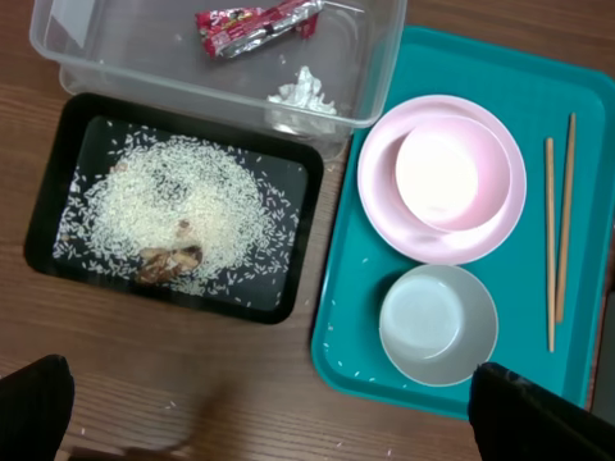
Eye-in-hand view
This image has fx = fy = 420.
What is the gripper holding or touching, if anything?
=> The gripper doesn't appear to be holding anything, as its fingers are wide apart.
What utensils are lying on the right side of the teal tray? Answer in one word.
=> Chopsticks
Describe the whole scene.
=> A wooden table holds a black tray with white rice-like grains and some brown pieces scattered in it, next to a teal tray with a pink bowl on a pink plate, a white bowl and a pair of chopsticks. Above the black tray is a clear plastic bin containing red and silver wrappers and a crumpled white item. Two dark gripper fingers show at the bottom corners.
Tell me the distance from the camera to the black tray near x=40, y=204. No need to be exact. Write numbers in words.
=> Thirty-nine centimetres.
